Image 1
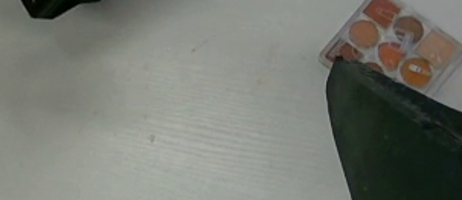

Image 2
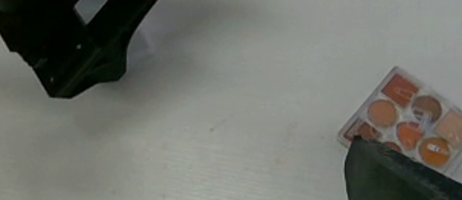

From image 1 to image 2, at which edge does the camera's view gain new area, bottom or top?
top
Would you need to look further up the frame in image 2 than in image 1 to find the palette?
no
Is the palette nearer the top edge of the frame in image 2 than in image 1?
no
